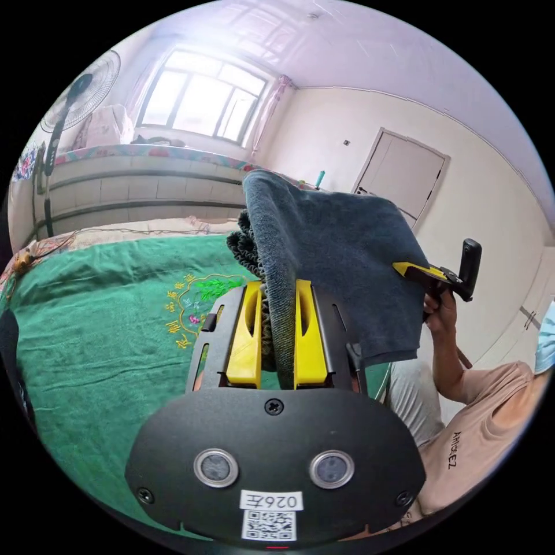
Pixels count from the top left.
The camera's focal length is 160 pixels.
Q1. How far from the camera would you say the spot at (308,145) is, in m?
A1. 2.434

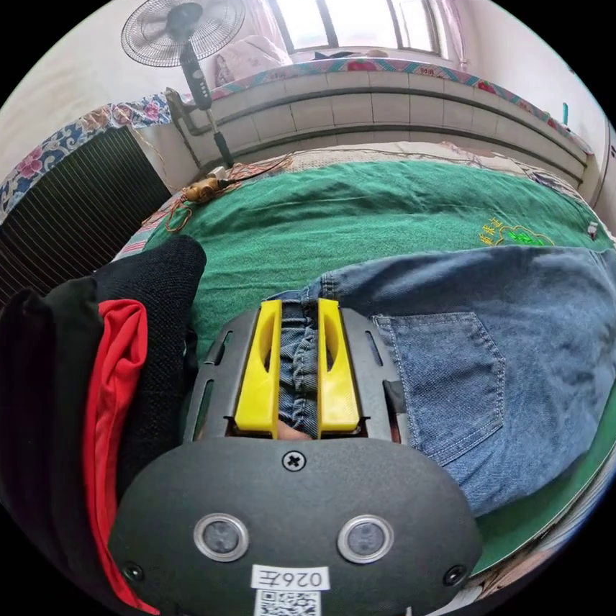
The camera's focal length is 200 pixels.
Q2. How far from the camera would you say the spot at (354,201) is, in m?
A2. 0.347

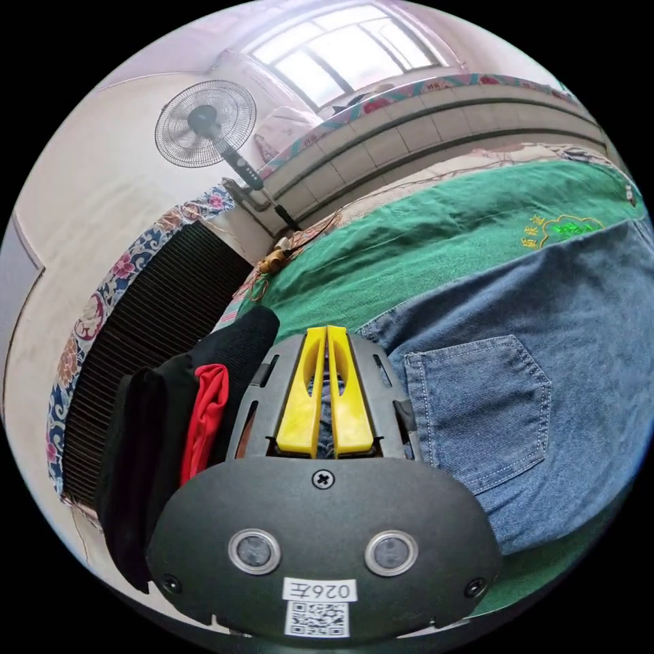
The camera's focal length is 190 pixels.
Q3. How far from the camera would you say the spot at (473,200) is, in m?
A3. 0.261

